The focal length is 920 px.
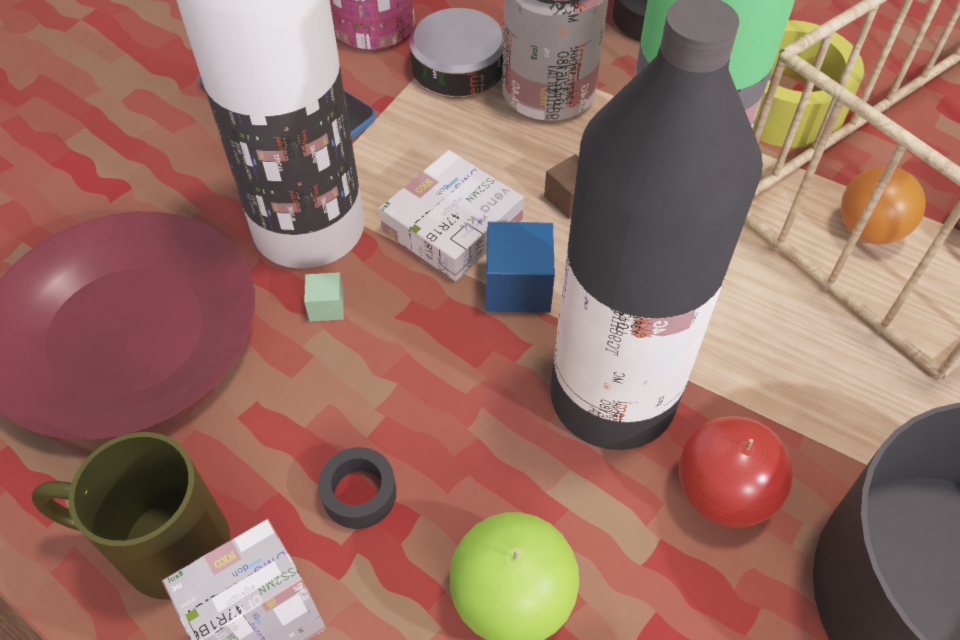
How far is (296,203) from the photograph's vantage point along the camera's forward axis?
64.0 centimetres

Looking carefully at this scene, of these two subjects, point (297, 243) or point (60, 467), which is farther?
point (297, 243)

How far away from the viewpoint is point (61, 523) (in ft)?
1.810

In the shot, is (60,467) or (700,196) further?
(60,467)

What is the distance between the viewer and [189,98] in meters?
0.807

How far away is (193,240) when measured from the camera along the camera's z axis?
0.695 metres

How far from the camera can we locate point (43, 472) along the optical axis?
0.606 metres

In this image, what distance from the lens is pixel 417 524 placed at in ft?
1.922

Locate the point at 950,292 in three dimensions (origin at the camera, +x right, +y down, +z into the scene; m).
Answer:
(0.351, -0.020, 0.687)

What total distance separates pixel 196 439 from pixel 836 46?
598 mm

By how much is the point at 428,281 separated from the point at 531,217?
0.332 feet

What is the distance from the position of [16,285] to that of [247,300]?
171mm

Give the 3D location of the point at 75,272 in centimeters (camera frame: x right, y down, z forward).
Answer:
(-30.2, -3.5, 68.8)

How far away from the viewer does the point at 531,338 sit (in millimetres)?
665

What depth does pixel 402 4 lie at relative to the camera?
0.814 metres

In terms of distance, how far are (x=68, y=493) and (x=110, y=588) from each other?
83mm

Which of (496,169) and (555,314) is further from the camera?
(496,169)
